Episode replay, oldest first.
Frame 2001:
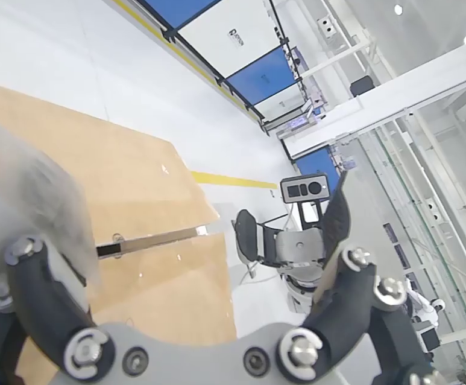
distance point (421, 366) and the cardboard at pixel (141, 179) Approx. 22.2 centimeters
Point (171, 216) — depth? Approx. 26.3 centimeters
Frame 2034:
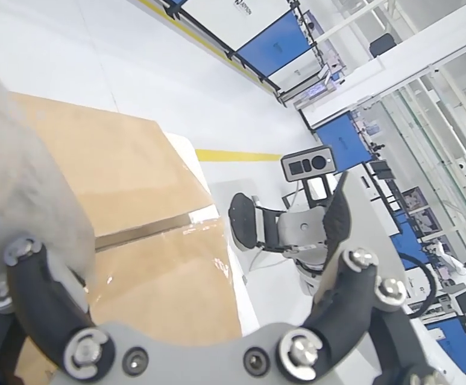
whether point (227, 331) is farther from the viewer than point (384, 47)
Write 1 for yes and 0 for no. 0
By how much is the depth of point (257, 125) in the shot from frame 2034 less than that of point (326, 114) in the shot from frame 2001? 213.7 centimeters
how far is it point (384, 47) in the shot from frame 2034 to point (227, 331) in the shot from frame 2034 Approx. 613.3 centimeters
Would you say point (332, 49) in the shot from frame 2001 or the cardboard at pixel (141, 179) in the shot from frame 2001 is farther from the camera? Point (332, 49) in the shot from frame 2001
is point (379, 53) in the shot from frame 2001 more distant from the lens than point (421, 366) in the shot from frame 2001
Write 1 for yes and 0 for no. 1
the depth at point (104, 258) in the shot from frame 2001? Approx. 17.9 centimeters
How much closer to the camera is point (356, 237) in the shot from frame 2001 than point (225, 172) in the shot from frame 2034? 227.7 centimeters
